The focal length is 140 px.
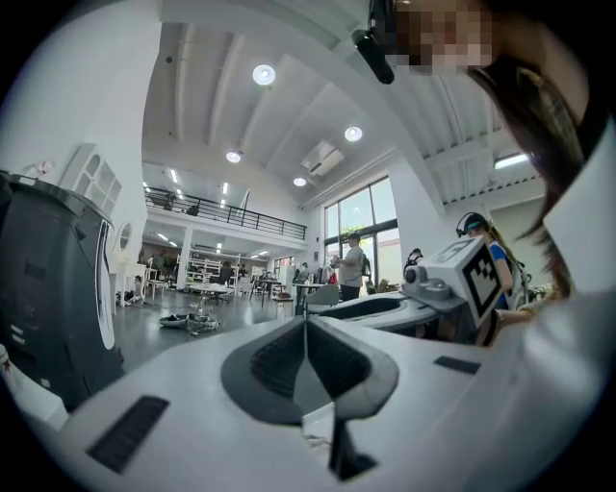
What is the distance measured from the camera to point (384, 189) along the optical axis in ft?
14.394

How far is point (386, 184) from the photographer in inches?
170.56

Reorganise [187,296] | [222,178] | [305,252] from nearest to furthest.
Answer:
1. [187,296]
2. [222,178]
3. [305,252]

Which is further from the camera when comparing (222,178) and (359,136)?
(222,178)

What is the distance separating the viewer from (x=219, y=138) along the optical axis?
442.8cm

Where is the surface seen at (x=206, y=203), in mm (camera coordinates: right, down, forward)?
(-4031, -1711, 5081)

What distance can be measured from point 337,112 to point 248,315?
576.2 cm

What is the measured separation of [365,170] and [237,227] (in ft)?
16.760

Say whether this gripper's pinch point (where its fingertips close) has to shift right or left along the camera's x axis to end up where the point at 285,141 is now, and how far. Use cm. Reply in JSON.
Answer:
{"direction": "left", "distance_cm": 73.5}

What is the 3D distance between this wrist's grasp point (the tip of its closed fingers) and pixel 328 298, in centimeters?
185.3

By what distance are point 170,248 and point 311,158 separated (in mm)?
7484

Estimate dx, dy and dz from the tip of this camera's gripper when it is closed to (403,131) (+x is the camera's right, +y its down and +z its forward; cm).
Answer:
(108.6, -133.3, 106.7)

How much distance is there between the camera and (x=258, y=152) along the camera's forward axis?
5.093 metres

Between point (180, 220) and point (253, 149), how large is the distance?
12.635 ft

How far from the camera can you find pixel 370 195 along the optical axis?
15.916 feet

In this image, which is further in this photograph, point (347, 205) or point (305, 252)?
point (305, 252)

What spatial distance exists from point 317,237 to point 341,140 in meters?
4.089

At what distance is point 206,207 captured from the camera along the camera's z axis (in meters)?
5.070

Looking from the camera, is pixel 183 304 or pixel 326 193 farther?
pixel 326 193

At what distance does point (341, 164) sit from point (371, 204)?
199.0 centimetres

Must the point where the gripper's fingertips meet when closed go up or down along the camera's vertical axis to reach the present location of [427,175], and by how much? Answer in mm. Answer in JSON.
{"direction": "up", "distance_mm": 1126}

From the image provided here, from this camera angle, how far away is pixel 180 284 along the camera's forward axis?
3.979 metres

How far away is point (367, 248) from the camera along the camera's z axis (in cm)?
478.6

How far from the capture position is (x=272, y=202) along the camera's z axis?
6388mm

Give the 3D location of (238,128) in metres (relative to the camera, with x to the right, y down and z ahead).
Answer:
(-2.452, -4.265, 4.116)

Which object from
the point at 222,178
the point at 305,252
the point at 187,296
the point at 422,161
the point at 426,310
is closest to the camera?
the point at 426,310

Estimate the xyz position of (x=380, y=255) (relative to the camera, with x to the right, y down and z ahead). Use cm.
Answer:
(240.4, 32.1, 432.8)
